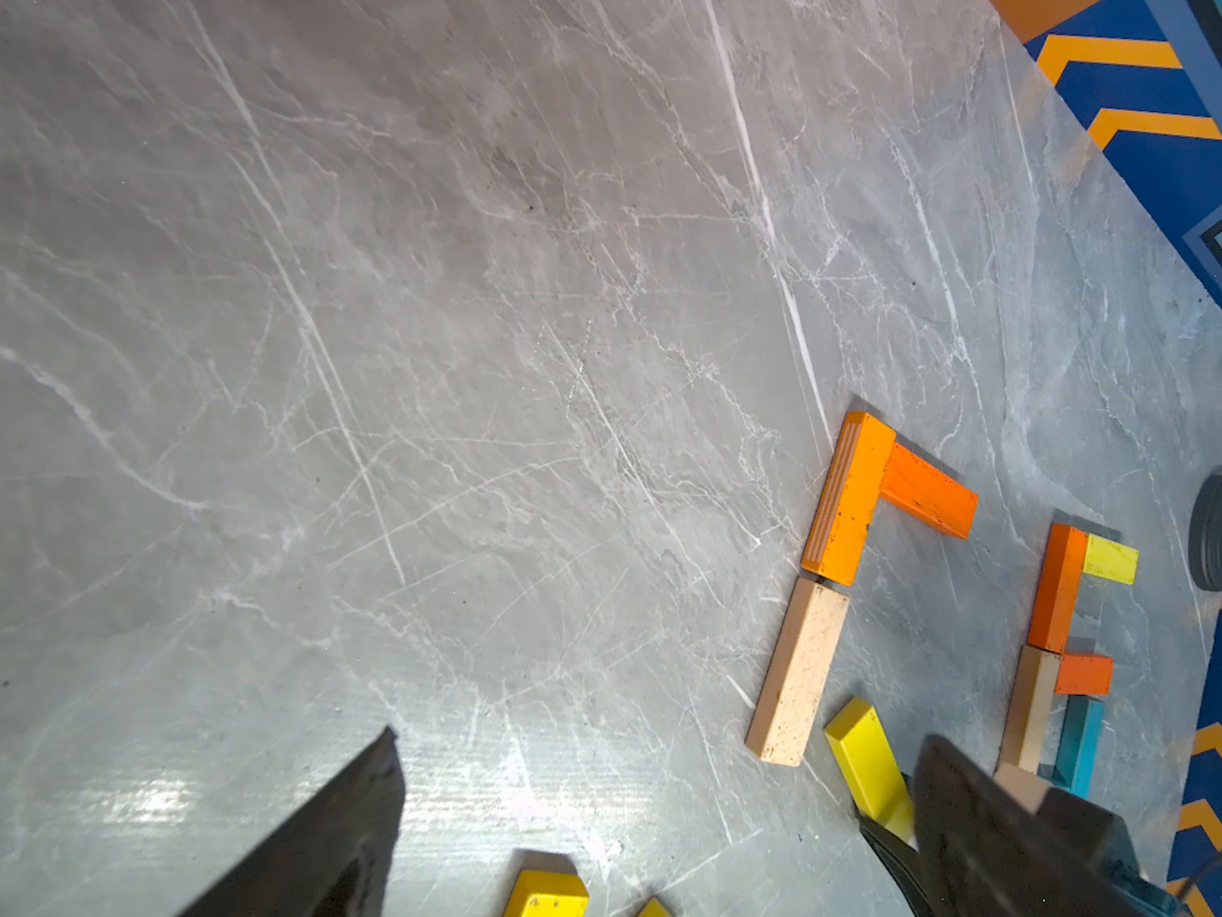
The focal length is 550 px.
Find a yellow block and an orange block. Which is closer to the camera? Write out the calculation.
Yellow block: pixel (855, 733), depth ≈ 31.2 cm
Orange block: pixel (1066, 543), depth ≈ 41.2 cm
Compare the depths: 31.2 < 41.2
Answer: yellow block
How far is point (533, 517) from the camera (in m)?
0.226
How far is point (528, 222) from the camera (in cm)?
21.8
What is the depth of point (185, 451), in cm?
17.1
